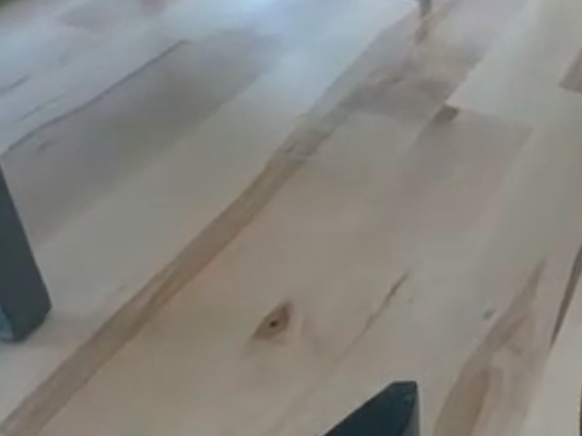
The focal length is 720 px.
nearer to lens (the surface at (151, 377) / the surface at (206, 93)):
The surface at (151, 377).
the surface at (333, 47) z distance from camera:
38 centimetres.
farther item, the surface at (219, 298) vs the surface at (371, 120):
The surface at (371, 120).
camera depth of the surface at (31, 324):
23 centimetres.
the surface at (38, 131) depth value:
33 centimetres.
